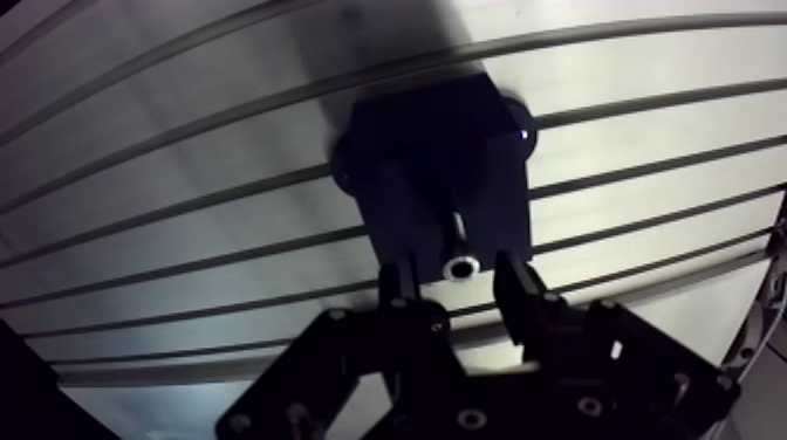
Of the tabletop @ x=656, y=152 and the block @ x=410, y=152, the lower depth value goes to the block.
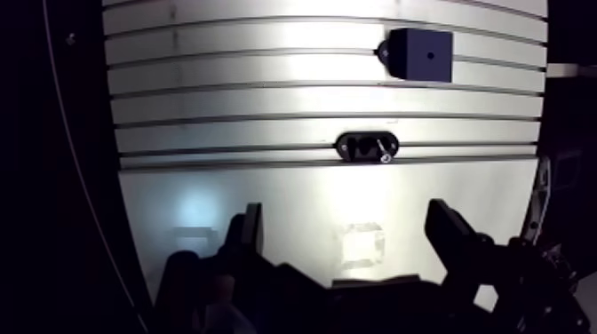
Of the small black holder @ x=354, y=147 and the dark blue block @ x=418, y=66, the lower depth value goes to the dark blue block.
